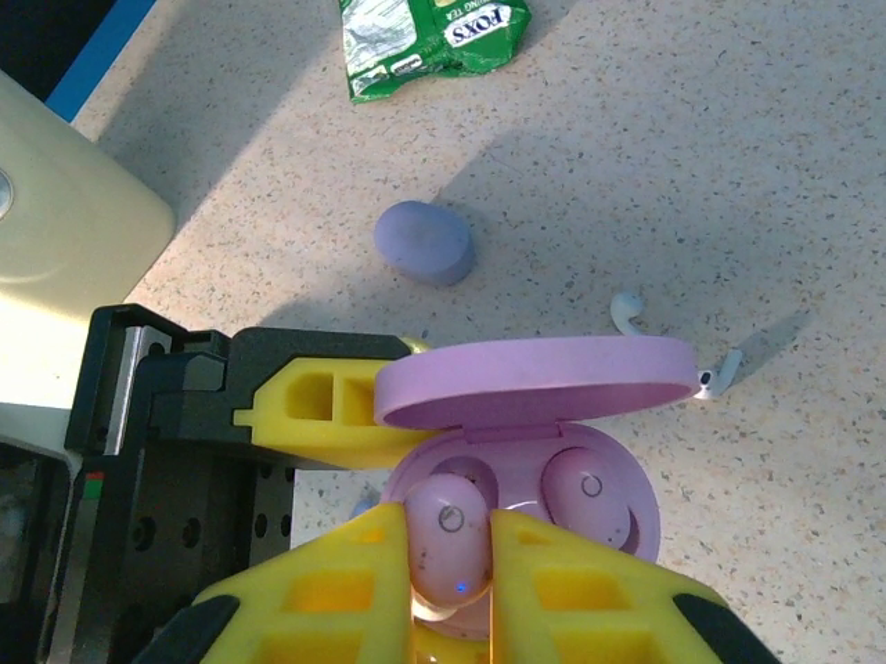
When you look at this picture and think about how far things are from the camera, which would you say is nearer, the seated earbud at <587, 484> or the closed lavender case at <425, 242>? the seated earbud
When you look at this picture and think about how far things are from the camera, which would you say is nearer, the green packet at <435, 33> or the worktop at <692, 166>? the worktop
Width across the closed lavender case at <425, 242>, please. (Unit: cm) 6.0 centimeters
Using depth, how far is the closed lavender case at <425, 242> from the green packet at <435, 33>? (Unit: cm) 16.1 centimeters
